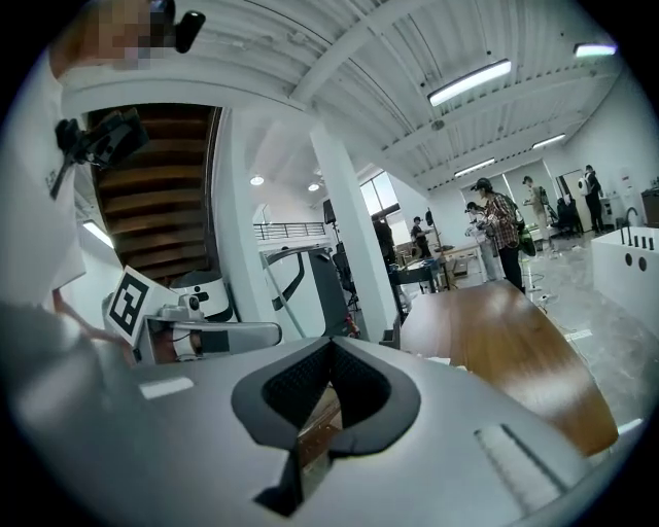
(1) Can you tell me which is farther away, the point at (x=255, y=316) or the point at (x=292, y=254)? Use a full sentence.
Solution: Of the point at (x=255, y=316) and the point at (x=292, y=254), the more remote from the camera is the point at (x=292, y=254).
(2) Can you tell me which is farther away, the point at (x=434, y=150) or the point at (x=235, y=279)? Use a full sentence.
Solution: Of the point at (x=434, y=150) and the point at (x=235, y=279), the more remote from the camera is the point at (x=434, y=150).
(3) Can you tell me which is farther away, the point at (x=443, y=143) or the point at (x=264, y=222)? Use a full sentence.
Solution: Of the point at (x=443, y=143) and the point at (x=264, y=222), the more remote from the camera is the point at (x=264, y=222).
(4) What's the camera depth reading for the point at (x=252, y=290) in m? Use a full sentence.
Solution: Judging by eye, the point at (x=252, y=290) is 0.8 meters from the camera.
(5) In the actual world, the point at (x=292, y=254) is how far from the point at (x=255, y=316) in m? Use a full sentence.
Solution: The point at (x=292, y=254) and the point at (x=255, y=316) are 0.6 meters apart.
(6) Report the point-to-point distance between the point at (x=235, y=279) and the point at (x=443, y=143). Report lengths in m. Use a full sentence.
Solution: The Euclidean distance from the point at (x=235, y=279) to the point at (x=443, y=143) measures 4.2 meters.
